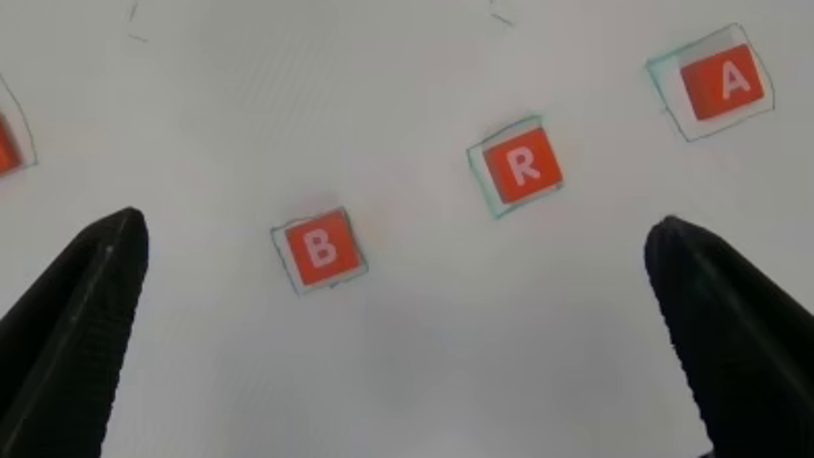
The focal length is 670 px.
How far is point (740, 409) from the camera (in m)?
0.10
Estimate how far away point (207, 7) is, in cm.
33.4
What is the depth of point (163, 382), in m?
0.34
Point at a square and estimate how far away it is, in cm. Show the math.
Pixel: (726, 42)
Edge pixels: (694, 42), (731, 127)
Apparent span = √((731 - 694)² + (127 - 42)²) = 93 px
Actual span ≈ 4.9 cm
Depth = focal length × actual span / apparent span = 670 × 4.9 / 93 = 35.3 cm
